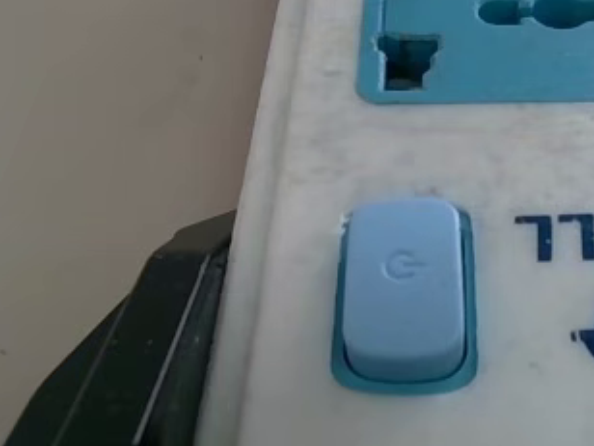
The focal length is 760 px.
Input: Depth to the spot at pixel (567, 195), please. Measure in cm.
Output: 7.2 cm
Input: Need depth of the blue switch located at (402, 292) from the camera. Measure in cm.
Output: 6.7 cm
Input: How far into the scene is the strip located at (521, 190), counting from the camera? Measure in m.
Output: 0.074 m
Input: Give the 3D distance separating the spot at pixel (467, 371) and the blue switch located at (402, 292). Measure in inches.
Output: 0.3 in
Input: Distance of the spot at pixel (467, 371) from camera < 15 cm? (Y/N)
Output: Y
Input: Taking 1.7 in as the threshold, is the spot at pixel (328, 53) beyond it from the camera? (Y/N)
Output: Y
